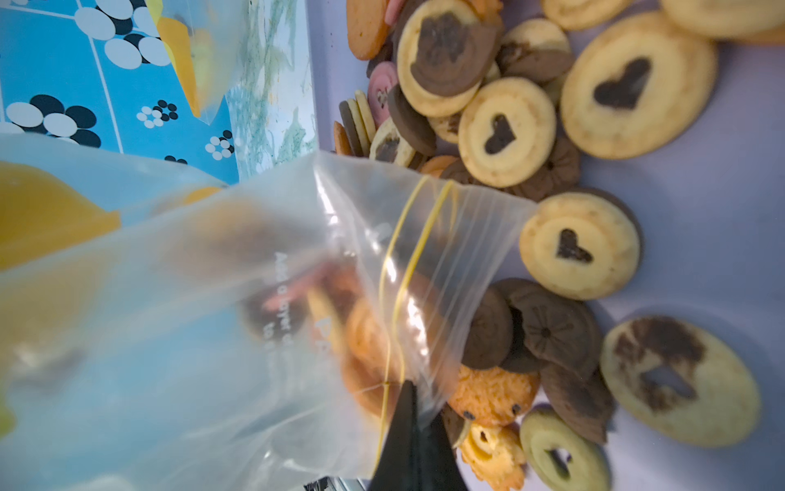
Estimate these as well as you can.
Give me the fingertip distance to the tray located at (701, 191).
Answer: 3.9 inches
tell me up or down in the wrist image to point at the ziploc bag located at (202, 28)
Answer: Up
Looking at the image, is the ziploc bag located at (202, 28) situated on the gripper's left or right?
Answer: Left
How far into the scene is the ziploc bag located at (202, 28), counting from the camera?
Answer: 12.9 inches
